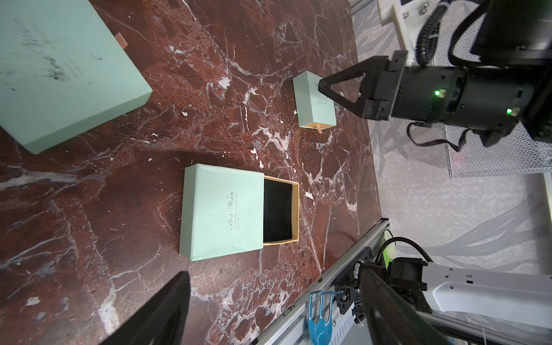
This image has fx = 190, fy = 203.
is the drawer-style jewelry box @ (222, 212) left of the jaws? Yes.
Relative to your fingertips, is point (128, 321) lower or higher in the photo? In the photo, point (128, 321) appears lower than the fingertips.
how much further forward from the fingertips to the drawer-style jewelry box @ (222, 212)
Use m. Estimated 0.109m.
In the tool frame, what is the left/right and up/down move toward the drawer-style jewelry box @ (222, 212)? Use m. Move 0.057m left and 0.045m down.
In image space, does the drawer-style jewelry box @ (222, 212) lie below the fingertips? No.
